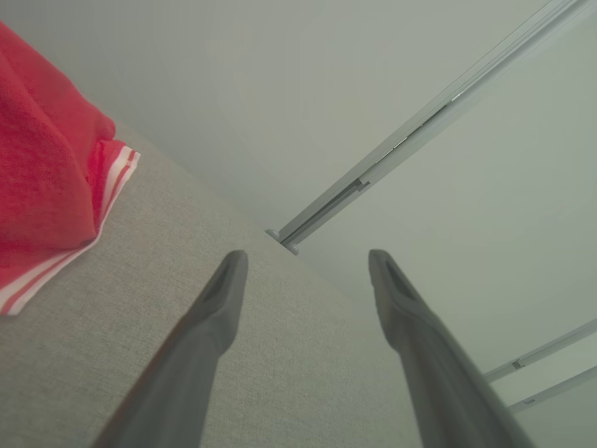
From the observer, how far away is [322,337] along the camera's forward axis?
1.209ft

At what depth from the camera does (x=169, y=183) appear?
1.159ft

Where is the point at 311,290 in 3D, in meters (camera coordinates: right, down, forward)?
(0.019, 0.097, 0.441)

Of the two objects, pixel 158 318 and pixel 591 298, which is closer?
pixel 158 318

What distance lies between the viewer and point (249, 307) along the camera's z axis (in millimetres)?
303

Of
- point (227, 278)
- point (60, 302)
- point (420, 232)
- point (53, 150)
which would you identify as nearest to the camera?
point (227, 278)

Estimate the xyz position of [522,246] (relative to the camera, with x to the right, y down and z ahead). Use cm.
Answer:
(64.2, 6.5, 83.5)

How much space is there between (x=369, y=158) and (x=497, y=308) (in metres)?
0.694

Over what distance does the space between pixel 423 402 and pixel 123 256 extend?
0.777ft

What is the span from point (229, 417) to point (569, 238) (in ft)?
3.372

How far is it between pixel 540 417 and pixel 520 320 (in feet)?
1.224

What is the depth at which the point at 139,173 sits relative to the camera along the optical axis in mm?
323

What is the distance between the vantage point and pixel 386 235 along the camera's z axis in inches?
32.21

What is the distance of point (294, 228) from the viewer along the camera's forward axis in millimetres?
801

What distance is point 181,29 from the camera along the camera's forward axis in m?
0.580

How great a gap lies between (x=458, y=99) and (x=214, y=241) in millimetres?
619

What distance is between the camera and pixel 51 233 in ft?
0.554

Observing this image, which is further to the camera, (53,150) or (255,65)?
(255,65)

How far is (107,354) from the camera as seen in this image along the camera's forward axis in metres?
0.181

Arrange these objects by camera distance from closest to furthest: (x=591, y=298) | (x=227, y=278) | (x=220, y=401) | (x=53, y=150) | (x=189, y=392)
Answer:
(x=189, y=392), (x=227, y=278), (x=53, y=150), (x=220, y=401), (x=591, y=298)

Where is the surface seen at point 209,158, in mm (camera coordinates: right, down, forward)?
(-198, -147, 703)

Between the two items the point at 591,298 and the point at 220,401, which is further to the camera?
the point at 591,298

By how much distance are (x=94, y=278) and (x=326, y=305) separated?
11.99 inches
